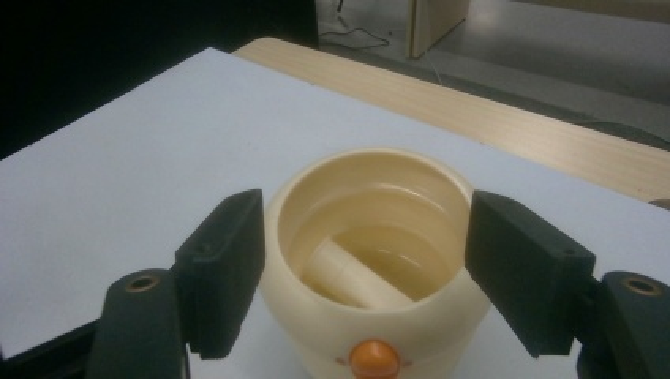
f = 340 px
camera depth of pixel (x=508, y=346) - 19.5 centimetres
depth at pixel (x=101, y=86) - 71.8 centimetres
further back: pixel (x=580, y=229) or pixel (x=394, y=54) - Pixel (x=394, y=54)
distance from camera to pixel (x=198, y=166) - 32.2 centimetres
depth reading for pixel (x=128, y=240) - 27.1 centimetres
